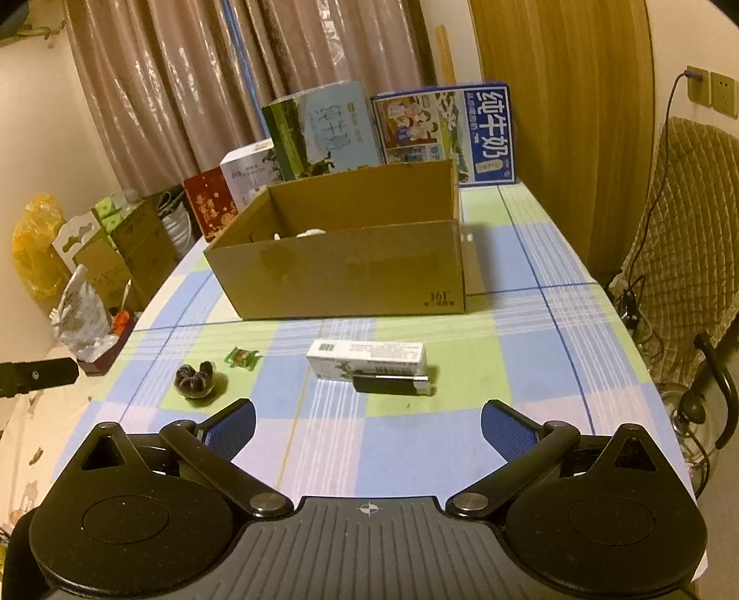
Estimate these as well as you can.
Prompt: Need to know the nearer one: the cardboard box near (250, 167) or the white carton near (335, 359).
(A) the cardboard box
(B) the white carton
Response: B

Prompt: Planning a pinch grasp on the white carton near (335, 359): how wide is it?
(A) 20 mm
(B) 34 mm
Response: B

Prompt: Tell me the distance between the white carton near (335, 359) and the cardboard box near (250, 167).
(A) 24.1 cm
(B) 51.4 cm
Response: B

